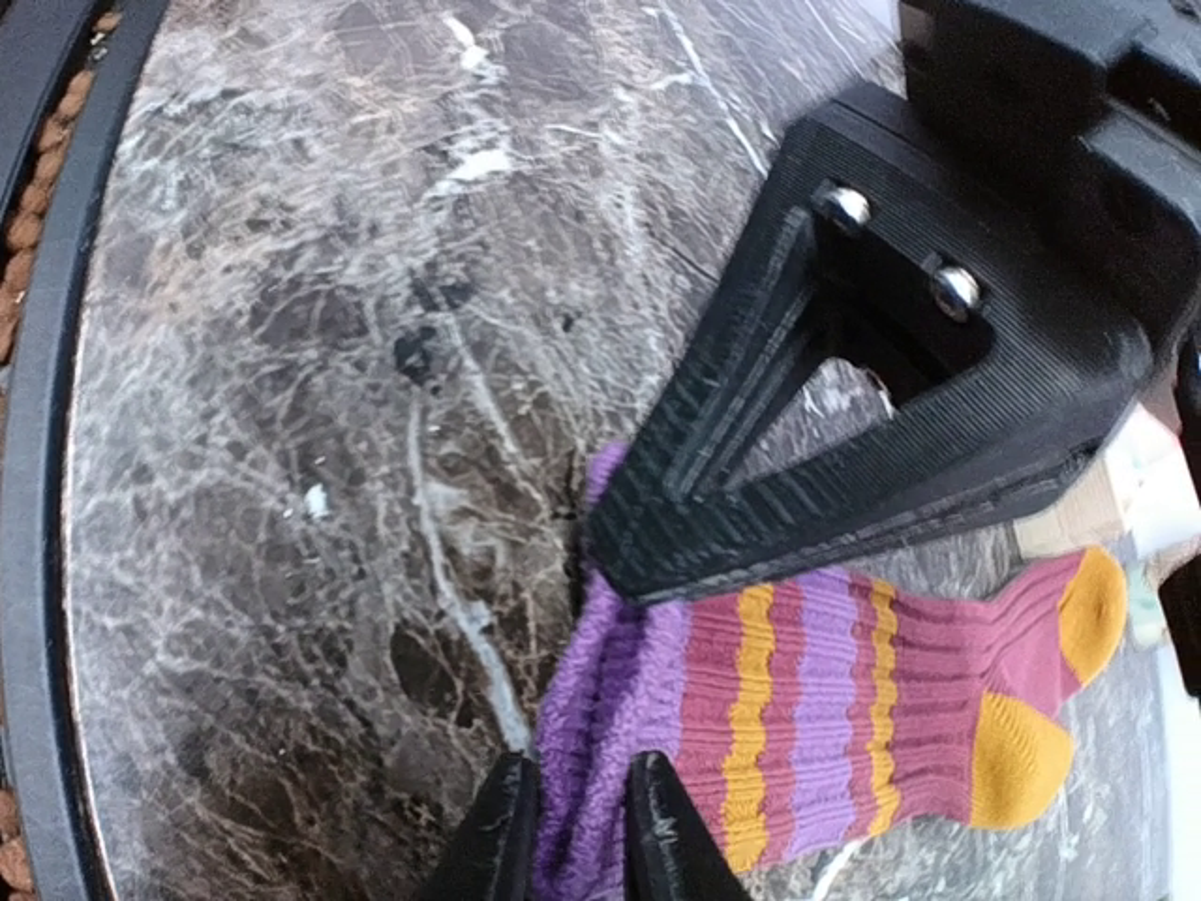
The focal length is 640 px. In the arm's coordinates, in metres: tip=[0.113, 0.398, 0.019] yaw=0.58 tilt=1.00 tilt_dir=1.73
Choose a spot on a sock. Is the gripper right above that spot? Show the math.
Sock: at (828, 704)
Spot straight below the gripper: (585, 778)
Offset right in the picture: about 0.068 m
Offset up in the picture: about 0.011 m
Picture right, in the arm's axes = (cos(yaw), sin(yaw)) = (cos(0.58), sin(0.58)) = (0.836, 0.548)
Picture up, in the arm's axes = (-sin(yaw), cos(yaw)) = (-0.548, 0.836)
Move = offset right * picture right + offset up * picture up = 0.068 * (0.836, 0.548) + 0.011 * (-0.548, 0.836) = (0.051, 0.046) m
New position = tip + move = (0.113, 0.398) + (0.051, 0.046) = (0.164, 0.444) m
Length of the move = sqrt(0.051^2 + 0.046^2) = 0.069 m
Lined up (within 0.02 m)? 0.069 >= 0.02, so no
